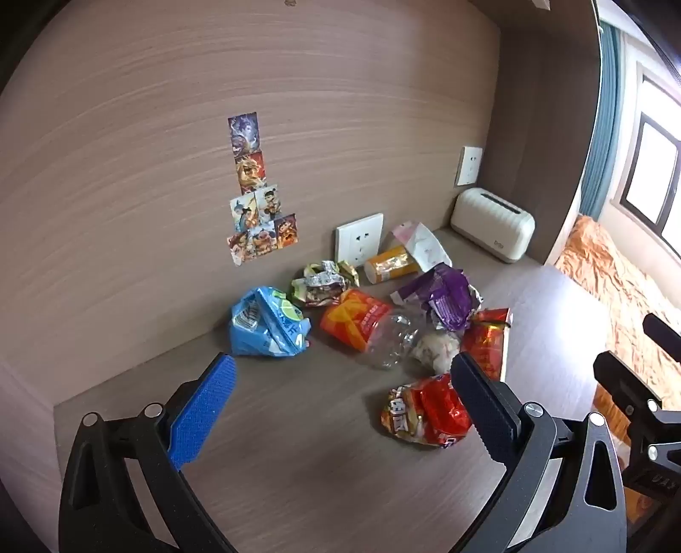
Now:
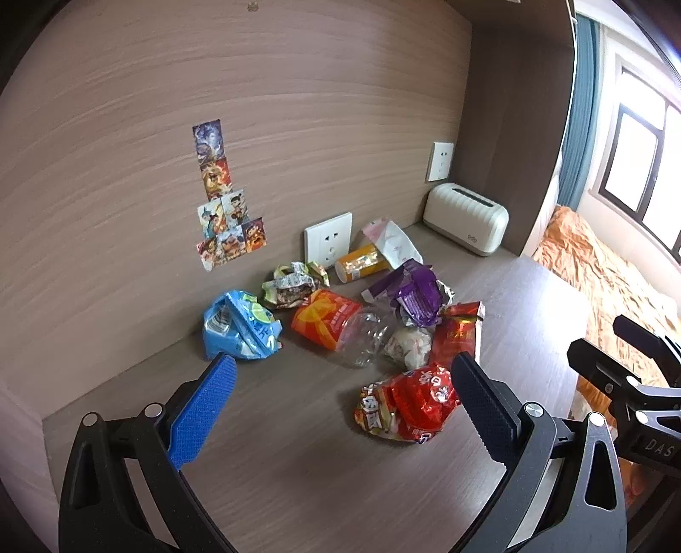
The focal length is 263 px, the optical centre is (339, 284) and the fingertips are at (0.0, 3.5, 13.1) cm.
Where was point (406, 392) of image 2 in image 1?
[435, 396]
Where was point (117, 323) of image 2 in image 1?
[141, 314]
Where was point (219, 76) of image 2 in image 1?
[256, 69]
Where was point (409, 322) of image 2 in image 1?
[439, 326]
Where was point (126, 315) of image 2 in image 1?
[151, 307]
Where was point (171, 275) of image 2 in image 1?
[200, 268]
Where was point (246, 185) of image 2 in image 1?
[280, 181]
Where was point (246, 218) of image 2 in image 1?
[278, 214]
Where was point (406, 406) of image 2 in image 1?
[433, 410]
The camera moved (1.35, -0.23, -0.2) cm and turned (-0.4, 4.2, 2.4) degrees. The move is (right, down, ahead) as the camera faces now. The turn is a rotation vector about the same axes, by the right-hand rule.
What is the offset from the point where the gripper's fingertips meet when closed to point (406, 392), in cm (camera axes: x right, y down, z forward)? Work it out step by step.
Match in image 1: (435, 396)
Lens distortion: too large to triangulate
Depth by eye ≈ 21.5 cm
Right of the camera ≈ 5.9 cm
Down from the camera ≈ 9.6 cm
From the fingertips = (right, down, depth) - fingertips = (5.9, 9.6, 21.5) - (0.0, 3.5, 13.1) = (5.9, 6.1, 8.4) cm
Between the fingers? no
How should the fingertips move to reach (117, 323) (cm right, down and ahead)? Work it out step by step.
Match in image 1: (141, 314)
Lens distortion: too large to triangulate
Depth by eye ≈ 21.1 cm
Right of the camera ≈ -24.7 cm
Down from the camera ≈ 4.2 cm
From the fingertips = (right, down, depth) - fingertips = (-24.7, 4.2, 21.1) - (0.0, 3.5, 13.1) = (-24.7, 0.7, 8.0) cm
Between the fingers? no
